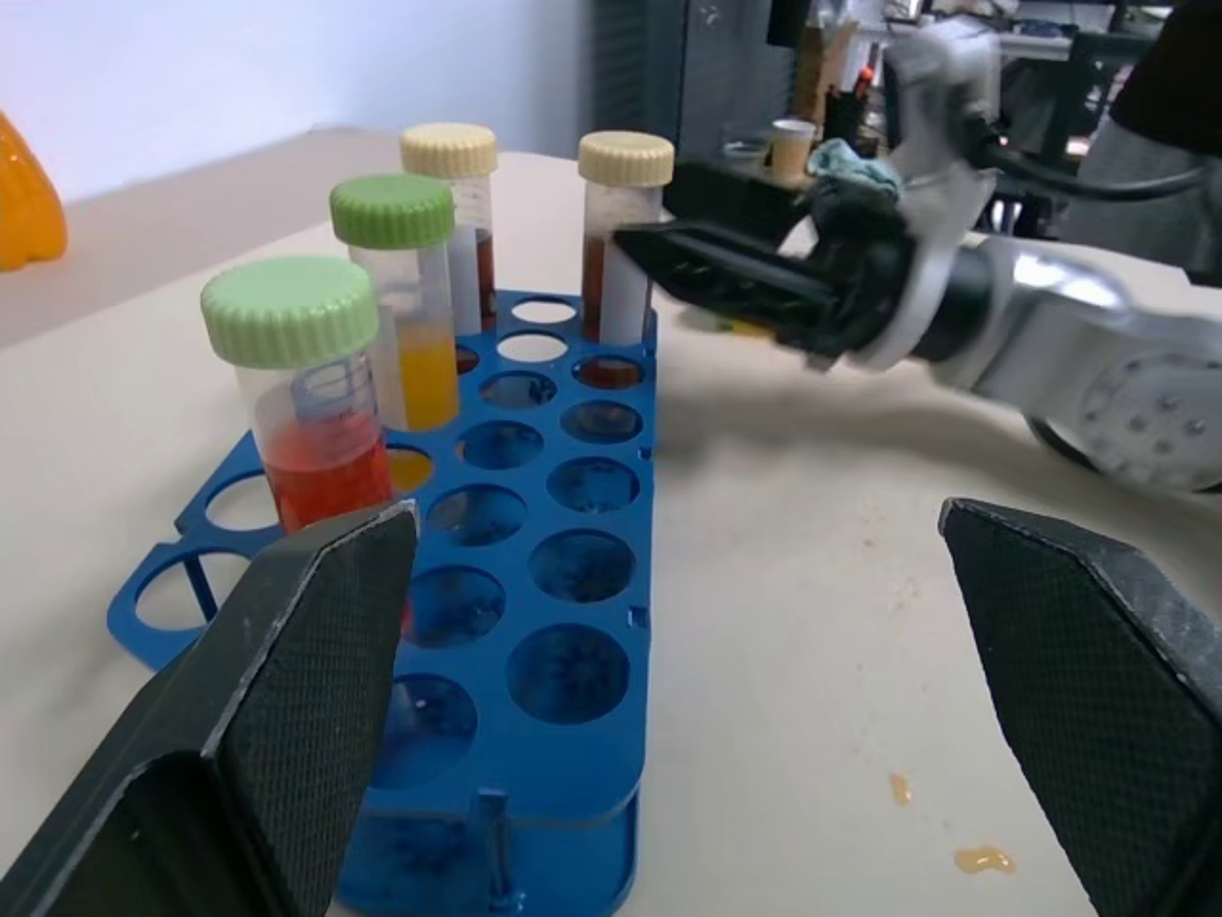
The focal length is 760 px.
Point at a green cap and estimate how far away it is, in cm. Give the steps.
Position in the image: (277, 314)
Edges: (208, 329), (373, 296)
Apparent size = sqrt((373 - 208)^2 + (329 - 296)^2) = 168 px
Real size ≈ 3.3 cm
Distance = focal length * real size / apparent size = 760 * 3.3 / 168 = 14.9 cm
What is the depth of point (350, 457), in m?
0.172
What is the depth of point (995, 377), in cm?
28.9
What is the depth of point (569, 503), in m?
0.230
